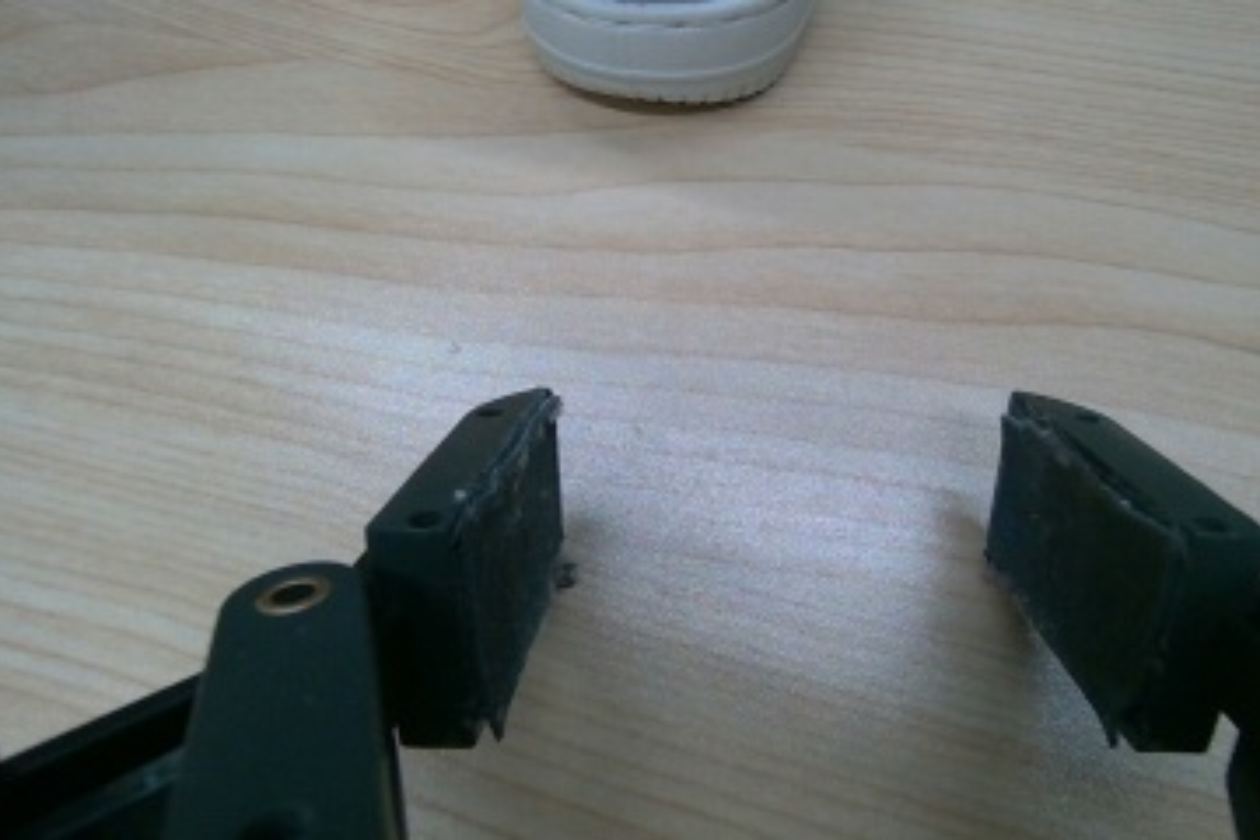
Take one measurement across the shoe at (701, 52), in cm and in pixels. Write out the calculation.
True size ~ 5.0 cm
Endpoints: (537, 52), (796, 52)
Size in the image = 796 - 537 = 259 px
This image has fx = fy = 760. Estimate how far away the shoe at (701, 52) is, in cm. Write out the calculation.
Depth = focal length * true size / size in the image = 760 * 5.0 / 259 = 14.7 cm
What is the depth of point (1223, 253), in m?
0.133
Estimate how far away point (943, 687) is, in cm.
9.8
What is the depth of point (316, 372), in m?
0.120
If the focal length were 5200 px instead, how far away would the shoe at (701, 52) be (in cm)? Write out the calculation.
Depth = focal length * true size / size in the image = 5200 * 5.0 / 259 = 100.4 cm
